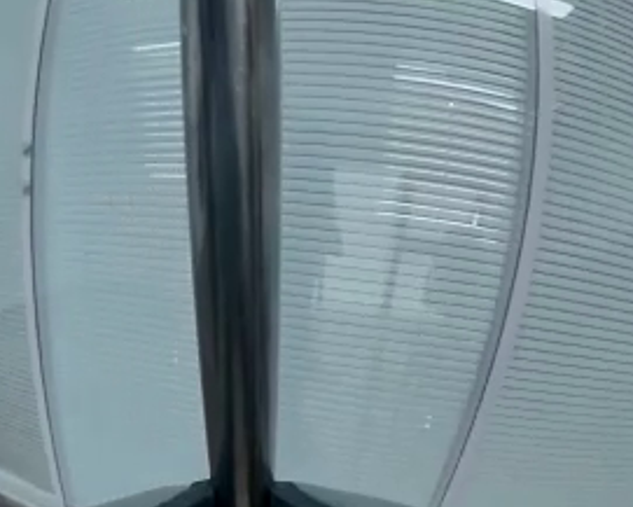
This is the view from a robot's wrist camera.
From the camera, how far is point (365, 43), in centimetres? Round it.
61 centimetres

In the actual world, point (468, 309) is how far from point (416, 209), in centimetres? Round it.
21 centimetres

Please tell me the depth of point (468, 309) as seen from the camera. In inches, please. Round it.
25 inches

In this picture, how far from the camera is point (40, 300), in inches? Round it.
27 inches

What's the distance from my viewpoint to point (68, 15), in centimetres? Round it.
63 centimetres

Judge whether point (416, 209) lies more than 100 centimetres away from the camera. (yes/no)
No

